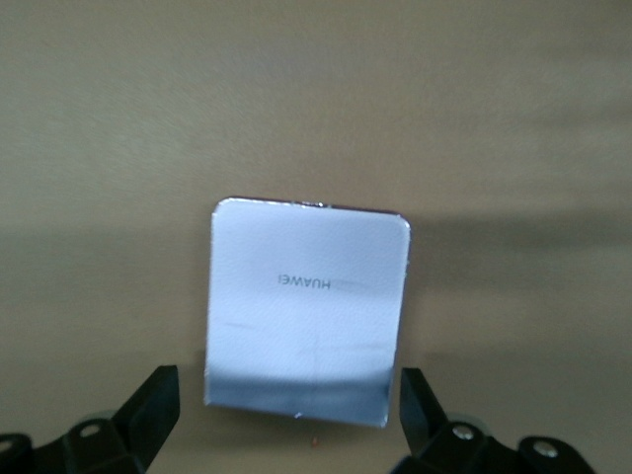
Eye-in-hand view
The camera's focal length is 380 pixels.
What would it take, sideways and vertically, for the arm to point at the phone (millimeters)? Right 6 mm, up 33 mm.
